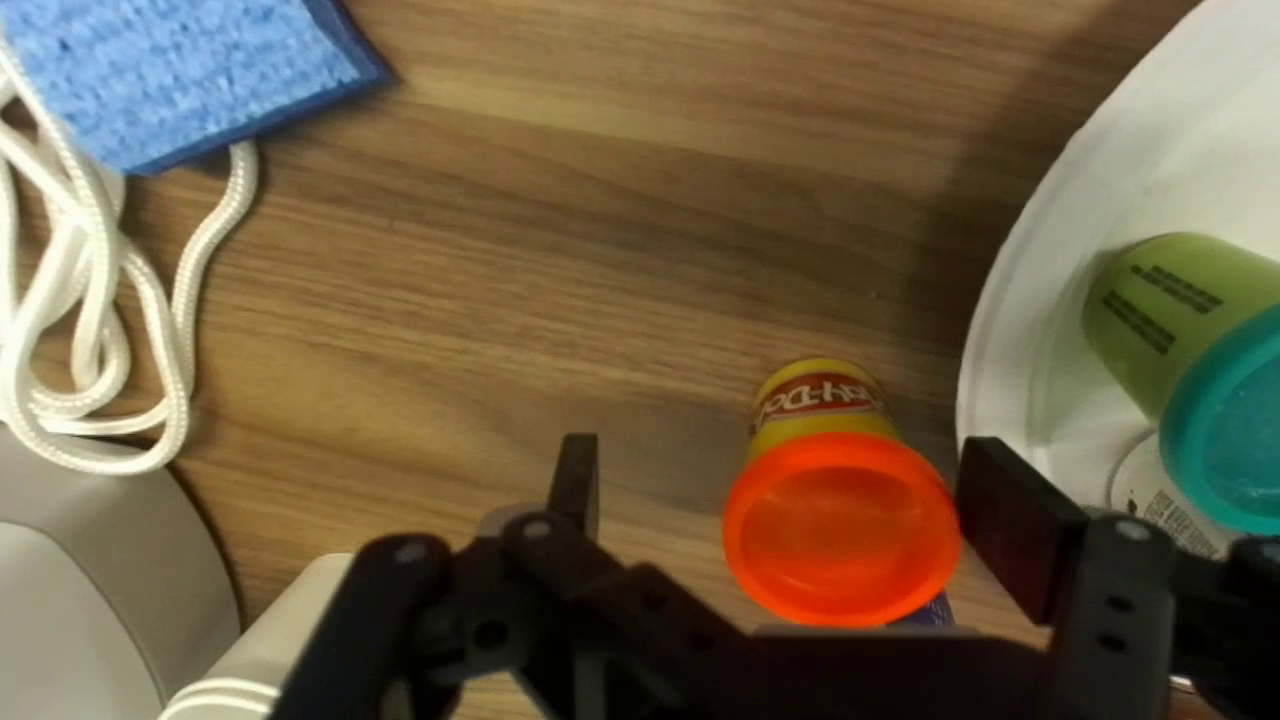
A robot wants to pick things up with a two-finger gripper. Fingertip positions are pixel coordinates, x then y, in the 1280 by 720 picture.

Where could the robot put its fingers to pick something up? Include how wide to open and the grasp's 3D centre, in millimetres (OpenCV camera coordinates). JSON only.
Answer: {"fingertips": [[683, 480], [977, 444]], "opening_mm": 72, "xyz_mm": [45, 24, 184]}

